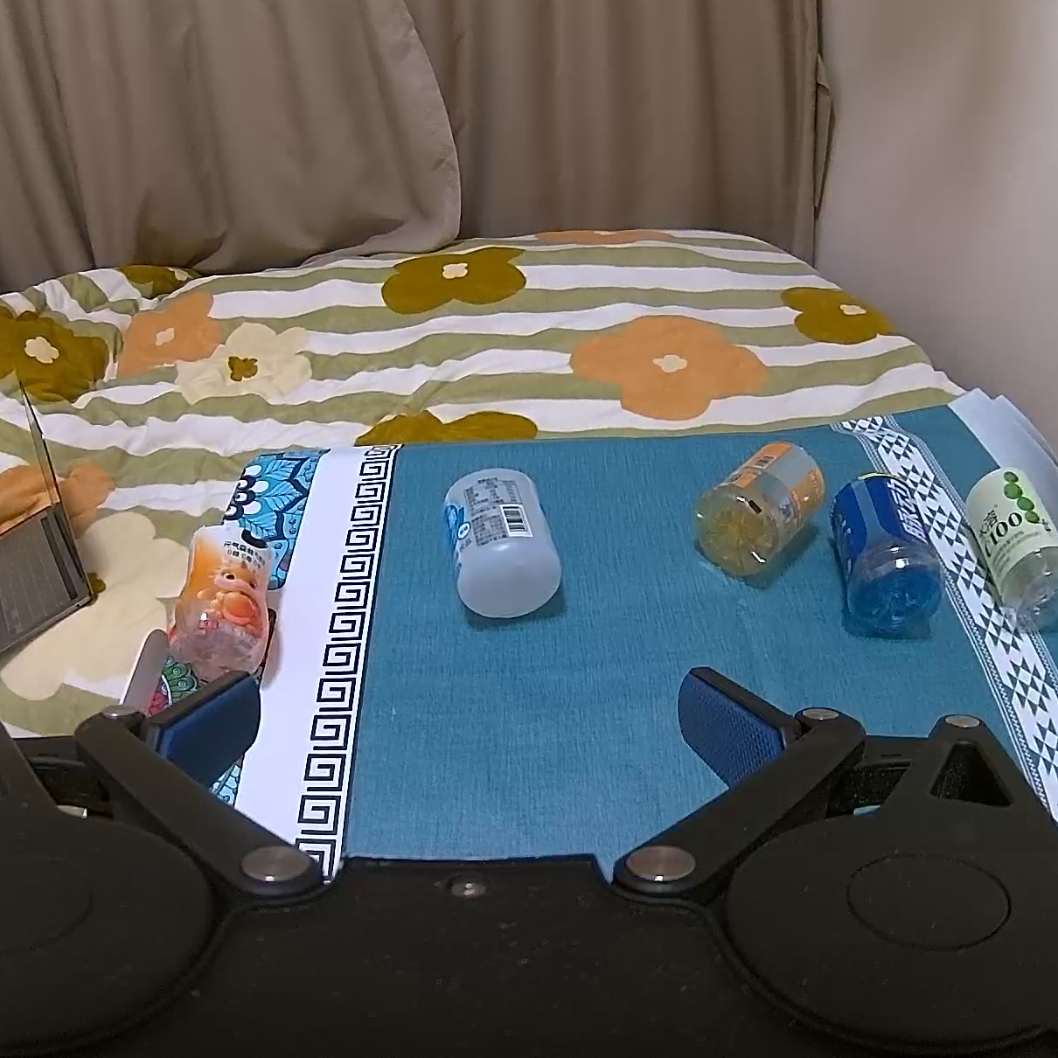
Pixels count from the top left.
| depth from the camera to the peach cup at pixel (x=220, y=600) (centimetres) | 34.2 |
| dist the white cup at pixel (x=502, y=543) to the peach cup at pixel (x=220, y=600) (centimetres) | 15.9 |
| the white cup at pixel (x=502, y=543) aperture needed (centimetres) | 5.5 |
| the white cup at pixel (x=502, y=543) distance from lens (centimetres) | 35.3 |
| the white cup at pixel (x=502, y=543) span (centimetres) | 9.1 |
